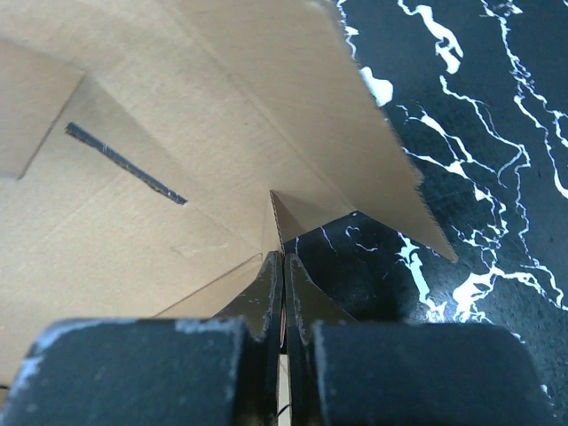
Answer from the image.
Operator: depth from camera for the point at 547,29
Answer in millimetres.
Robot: 199 mm or so.
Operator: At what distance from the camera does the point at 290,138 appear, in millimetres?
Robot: Maybe 151 mm.
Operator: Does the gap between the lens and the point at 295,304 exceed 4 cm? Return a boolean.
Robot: true
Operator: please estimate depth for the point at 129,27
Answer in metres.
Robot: Roughly 0.107 m from the viewpoint.
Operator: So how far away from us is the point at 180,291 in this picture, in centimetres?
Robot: 22.7 cm, roughly.
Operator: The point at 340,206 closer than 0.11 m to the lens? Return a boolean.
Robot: false
